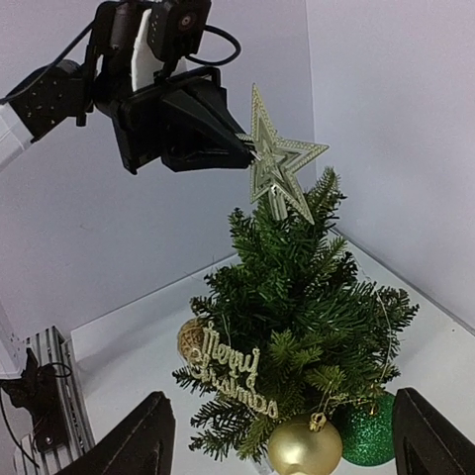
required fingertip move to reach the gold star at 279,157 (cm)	left by 0.1, up by 4.1 and forward by 14.6
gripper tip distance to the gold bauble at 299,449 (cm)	15.4
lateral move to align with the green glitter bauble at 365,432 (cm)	right by 7.0
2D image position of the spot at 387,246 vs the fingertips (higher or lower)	higher
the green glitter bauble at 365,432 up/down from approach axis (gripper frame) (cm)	down by 17.2
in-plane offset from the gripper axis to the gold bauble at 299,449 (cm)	right by 1.1 and down by 14.1
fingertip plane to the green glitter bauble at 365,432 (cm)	9.1
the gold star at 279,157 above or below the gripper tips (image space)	above
